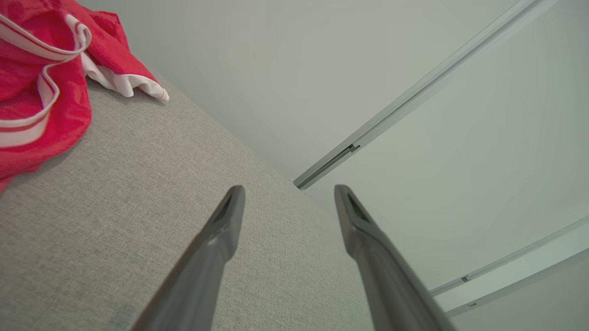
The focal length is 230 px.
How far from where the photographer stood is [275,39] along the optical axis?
58.3 centimetres

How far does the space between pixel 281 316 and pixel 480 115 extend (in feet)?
2.835

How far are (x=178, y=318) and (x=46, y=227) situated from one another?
158mm

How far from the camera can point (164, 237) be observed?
196 millimetres

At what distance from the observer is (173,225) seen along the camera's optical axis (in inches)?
8.20

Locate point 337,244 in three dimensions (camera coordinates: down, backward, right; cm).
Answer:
(13.8, -45.3, 8.7)

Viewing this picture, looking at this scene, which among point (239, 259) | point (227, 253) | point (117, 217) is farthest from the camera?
point (239, 259)

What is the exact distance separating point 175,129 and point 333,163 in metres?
0.594

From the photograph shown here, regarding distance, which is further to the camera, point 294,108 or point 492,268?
point 492,268

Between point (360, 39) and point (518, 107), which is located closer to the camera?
point (360, 39)

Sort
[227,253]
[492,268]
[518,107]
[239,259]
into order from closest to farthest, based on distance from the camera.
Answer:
1. [227,253]
2. [239,259]
3. [518,107]
4. [492,268]

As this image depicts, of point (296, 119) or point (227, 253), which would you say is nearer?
point (227, 253)

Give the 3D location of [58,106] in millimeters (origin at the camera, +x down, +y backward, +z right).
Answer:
(-59, -179, -199)

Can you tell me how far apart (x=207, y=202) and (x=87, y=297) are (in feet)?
0.441

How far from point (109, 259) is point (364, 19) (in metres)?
0.695

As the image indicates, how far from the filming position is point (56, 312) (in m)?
0.121

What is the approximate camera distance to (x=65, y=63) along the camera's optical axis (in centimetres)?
19.2

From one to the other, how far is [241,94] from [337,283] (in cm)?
55.5

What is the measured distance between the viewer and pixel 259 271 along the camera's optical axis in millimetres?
251

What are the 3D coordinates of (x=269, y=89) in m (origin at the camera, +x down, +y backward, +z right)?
(-0.254, -0.652, -0.071)

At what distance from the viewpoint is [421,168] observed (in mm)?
823

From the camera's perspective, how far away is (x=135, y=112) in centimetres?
26.2

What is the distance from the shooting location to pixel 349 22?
57.0cm
